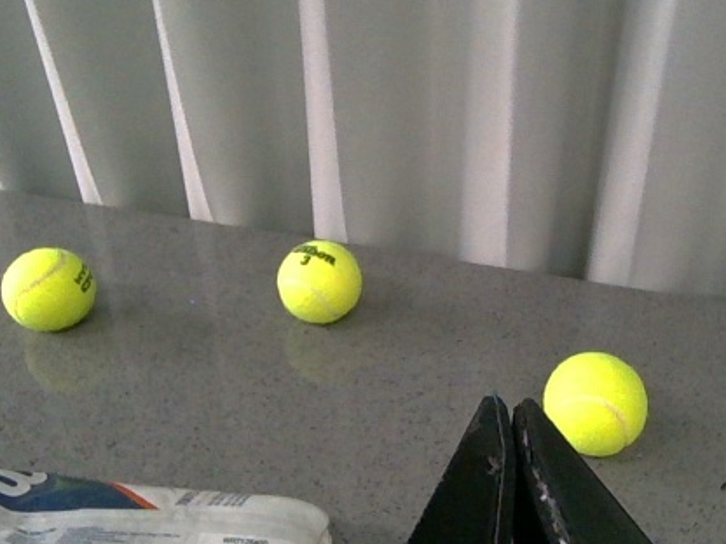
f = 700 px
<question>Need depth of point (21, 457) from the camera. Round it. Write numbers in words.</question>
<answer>forty-nine centimetres</answer>
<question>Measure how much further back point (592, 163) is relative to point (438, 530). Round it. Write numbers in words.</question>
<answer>fifty-five centimetres</answer>
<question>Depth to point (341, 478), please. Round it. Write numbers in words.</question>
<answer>forty-five centimetres</answer>
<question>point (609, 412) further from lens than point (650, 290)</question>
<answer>nope</answer>
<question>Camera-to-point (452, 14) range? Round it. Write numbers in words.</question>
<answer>fifty-eight centimetres</answer>
